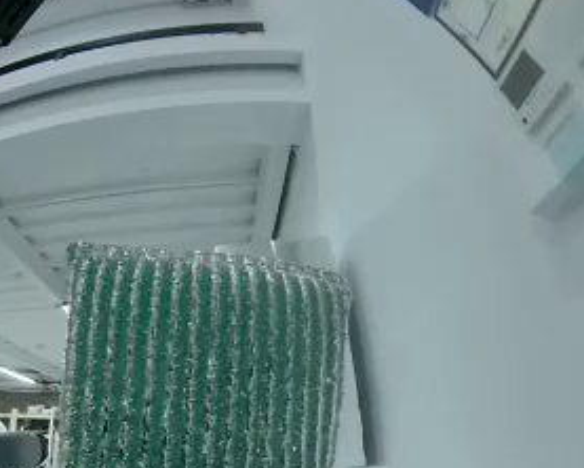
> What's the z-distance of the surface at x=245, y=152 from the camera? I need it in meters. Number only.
1.95
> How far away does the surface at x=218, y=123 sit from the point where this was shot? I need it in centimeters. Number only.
144
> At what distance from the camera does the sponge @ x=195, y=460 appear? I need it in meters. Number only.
0.07
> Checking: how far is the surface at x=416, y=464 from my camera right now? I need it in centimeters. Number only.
58
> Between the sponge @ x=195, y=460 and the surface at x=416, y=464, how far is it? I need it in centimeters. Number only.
72
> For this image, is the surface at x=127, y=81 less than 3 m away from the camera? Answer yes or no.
yes
